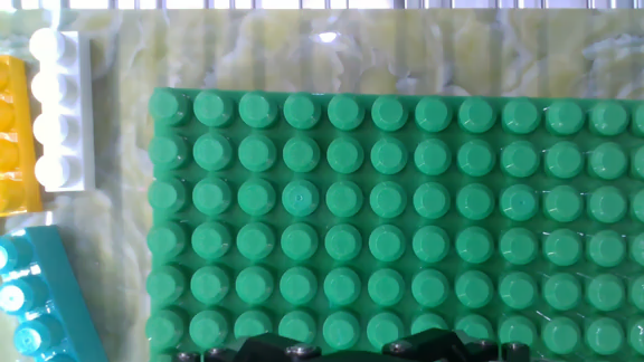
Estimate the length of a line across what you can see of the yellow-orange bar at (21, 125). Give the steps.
Real size ≈ 12.4 cm
Opposite edges: (21, 62), (21, 211)
Apparent size = 211 - 62 = 149 px
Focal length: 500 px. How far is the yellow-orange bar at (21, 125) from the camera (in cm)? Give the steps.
Depth = focal length * real size / apparent size = 500 * 12.4 / 149 = 41.6 cm
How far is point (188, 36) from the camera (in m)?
0.424
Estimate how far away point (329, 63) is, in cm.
42.7
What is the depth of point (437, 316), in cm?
36.6
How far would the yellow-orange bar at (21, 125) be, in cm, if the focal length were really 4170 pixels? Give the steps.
Depth = focal length * real size / apparent size = 4170 * 12.4 / 149 = 347.0 cm
